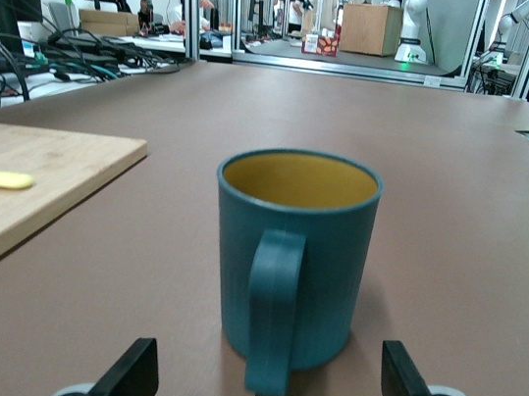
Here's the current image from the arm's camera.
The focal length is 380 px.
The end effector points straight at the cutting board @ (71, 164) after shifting 8.3 in to the left and 3.2 in up.
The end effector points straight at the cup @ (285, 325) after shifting 0.2 in to the right and 0.6 in up.
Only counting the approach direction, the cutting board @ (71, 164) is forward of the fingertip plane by 8.4 in.
